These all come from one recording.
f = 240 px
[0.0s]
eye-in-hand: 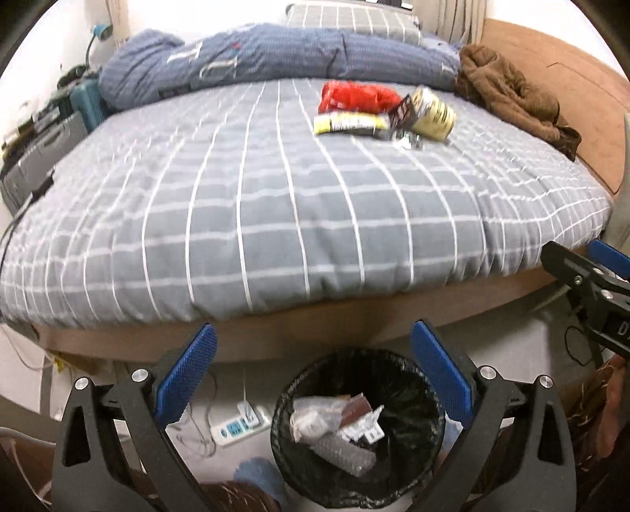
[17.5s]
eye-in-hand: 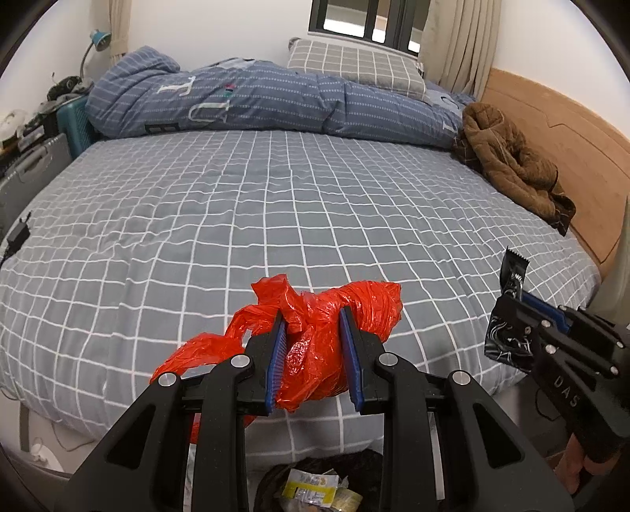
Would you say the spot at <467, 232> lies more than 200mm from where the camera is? Yep
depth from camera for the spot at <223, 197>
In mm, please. 395mm
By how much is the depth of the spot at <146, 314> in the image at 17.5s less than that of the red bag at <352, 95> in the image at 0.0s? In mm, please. 135mm
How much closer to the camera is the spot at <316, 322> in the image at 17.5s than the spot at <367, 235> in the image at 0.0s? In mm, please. 93mm
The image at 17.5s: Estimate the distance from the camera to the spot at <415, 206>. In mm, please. 456mm
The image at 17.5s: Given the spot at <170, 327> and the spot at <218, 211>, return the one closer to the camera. The spot at <170, 327>
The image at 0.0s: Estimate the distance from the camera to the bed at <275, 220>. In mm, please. 196mm
